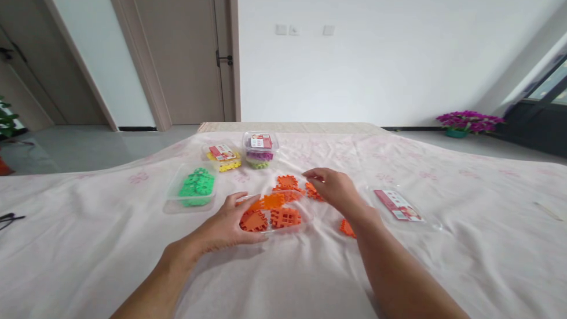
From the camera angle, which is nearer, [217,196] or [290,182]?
[217,196]

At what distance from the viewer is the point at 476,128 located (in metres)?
2.234

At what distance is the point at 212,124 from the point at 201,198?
2.106 ft

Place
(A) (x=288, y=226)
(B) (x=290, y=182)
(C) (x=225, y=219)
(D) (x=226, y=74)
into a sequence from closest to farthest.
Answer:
(C) (x=225, y=219)
(A) (x=288, y=226)
(B) (x=290, y=182)
(D) (x=226, y=74)

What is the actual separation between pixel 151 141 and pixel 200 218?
1.887 metres

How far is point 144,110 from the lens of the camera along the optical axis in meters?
1.657

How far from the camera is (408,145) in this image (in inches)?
35.09

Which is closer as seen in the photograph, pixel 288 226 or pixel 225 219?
pixel 225 219

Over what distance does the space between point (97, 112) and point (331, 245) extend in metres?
2.593

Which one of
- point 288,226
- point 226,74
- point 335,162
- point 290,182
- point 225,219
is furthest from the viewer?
point 226,74

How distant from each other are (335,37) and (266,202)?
187.6 cm

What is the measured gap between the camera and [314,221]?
42.6cm

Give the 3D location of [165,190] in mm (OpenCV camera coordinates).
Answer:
(-310, 108, 456)

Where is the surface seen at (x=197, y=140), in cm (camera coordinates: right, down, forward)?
(-37.1, -11.0, 73.3)

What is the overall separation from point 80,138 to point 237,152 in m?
2.336

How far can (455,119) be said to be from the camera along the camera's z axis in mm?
2233

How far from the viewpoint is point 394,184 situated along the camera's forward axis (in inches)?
23.28

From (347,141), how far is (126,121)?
84.97 inches

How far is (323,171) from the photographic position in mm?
386

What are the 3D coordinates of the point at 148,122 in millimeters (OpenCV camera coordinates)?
(-1425, -504, 1708)

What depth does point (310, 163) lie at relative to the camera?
0.646m

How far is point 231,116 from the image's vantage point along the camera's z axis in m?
2.138

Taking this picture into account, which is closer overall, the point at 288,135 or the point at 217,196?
the point at 217,196
